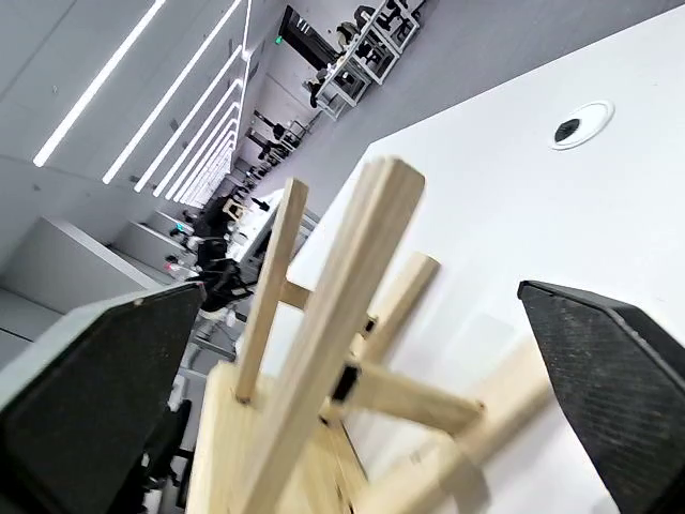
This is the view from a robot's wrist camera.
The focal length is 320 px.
Prompt: Please compute the straight-line distance between the spot at pixel 641,29 and the spot at pixel 122,326. Give it in metres.
Response: ~0.491 m

Prompt: How far is the spot at pixel 664,20 from me, looking through this camera (metres)?
Response: ~0.294 m

Prompt: In this image, is the spot at pixel 122,326 over 0.1 m away from the camera?
Response: No

Prompt: Tell me the distance from the camera to the spot at pixel 501,134. Give it in metres.
Response: ~0.422 m

Prompt: Does the spot at pixel 641,29 appear deeper in the image than the spot at pixel 663,116?
Response: Yes

